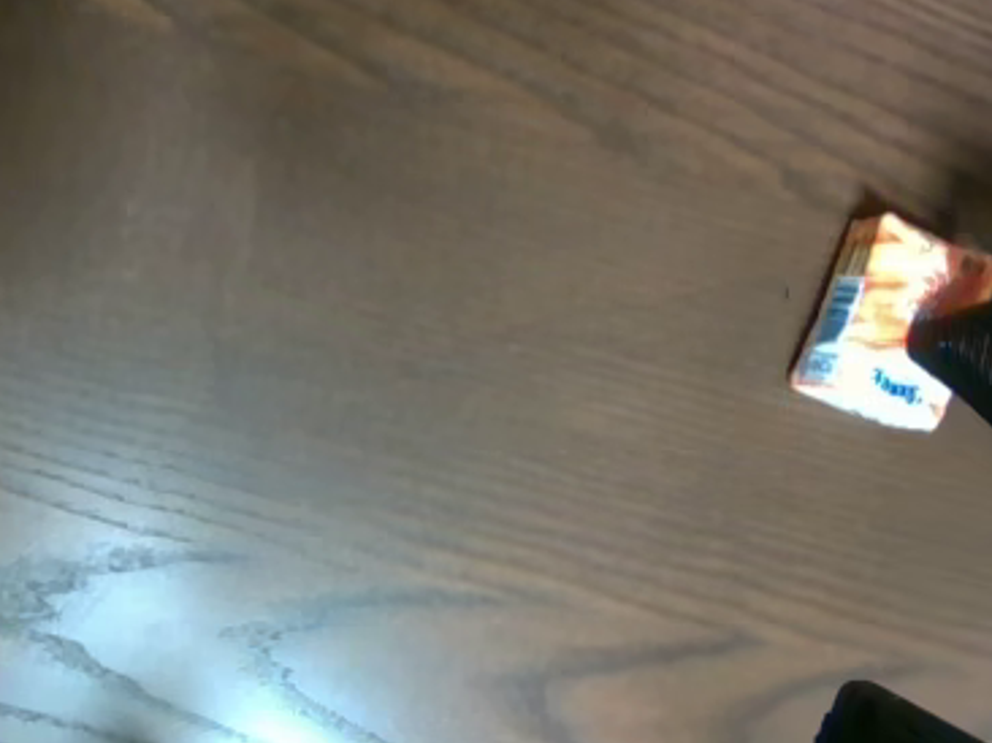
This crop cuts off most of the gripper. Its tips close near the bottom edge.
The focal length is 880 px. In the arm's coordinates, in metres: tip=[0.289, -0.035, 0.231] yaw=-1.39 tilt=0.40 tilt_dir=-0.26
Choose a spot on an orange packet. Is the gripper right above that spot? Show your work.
Orange packet: pixel (903, 272)
Spot straight below the gripper: (276, 446)
Offset right in the image ~ 0.238 m
Offset up in the image ~ 0.068 m
Image right, in the arm's axes = (cos(yaw), sin(yaw)) = (cos(-1.39), sin(-1.39)) = (0.180, -0.984)
Image up, in the arm's axes = (-sin(yaw), cos(yaw)) = (0.984, 0.180)
Move = offset right * image right + offset up * image up = 0.238 * (0.180, -0.984) + 0.068 * (0.984, 0.180) = (0.110, -0.222) m
New position = tip + move = (0.289, -0.035) + (0.110, -0.222) = (0.399, -0.257) m
Distance to move = sqrt(0.110**2 + (-0.222)**2) = 0.248 m
Lined up (within 0.02 m)? 0.248 >= 0.02, so no
